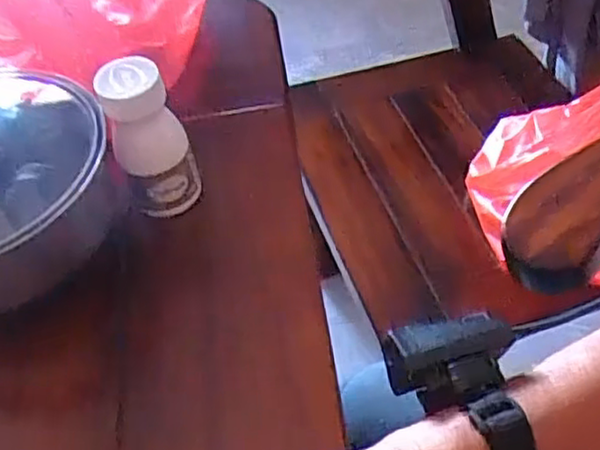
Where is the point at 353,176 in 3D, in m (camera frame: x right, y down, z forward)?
(0.080, -0.073, 0.997)

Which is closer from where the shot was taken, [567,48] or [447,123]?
[567,48]

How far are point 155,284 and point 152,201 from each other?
8.1 cm

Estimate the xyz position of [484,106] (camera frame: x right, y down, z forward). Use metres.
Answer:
(0.260, -0.167, 0.934)

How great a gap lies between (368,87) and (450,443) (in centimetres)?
66.7

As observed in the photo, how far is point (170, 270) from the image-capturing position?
538 millimetres

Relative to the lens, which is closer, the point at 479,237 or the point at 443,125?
the point at 479,237

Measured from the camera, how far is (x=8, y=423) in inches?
20.88

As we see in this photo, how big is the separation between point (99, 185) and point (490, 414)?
0.287 meters

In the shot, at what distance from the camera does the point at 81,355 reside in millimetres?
540

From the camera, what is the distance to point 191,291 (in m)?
0.551

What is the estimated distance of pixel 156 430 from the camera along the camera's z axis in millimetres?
567

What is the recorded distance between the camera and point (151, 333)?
21.79 inches

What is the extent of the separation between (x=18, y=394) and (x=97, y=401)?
5.6 centimetres

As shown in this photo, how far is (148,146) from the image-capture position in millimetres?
460

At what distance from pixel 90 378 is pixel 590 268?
0.393 metres

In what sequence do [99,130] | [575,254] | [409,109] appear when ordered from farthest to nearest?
[409,109], [575,254], [99,130]

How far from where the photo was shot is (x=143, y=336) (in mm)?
552

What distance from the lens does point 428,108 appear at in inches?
36.50

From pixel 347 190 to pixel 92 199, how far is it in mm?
541

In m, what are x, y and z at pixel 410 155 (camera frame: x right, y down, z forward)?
(0.141, -0.089, 0.849)

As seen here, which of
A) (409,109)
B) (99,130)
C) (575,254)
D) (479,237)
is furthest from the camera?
(409,109)

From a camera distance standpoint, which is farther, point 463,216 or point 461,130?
point 461,130
